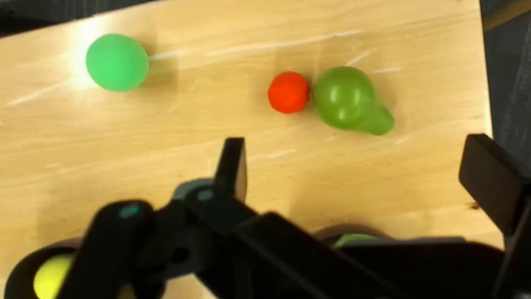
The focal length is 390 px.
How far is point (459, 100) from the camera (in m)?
0.436
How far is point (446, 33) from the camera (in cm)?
42.1
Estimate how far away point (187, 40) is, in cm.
44.1
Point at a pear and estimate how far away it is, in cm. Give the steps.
Position in the image: (347, 100)
Edge pixels: (327, 70), (366, 132)
Apparent span = sqrt((366 - 327)**2 + (132 - 70)**2) = 73 px
True span ~ 7.6 cm
Depth = focal length * true span / apparent span = 390 * 7.6 / 73 = 40.6 cm
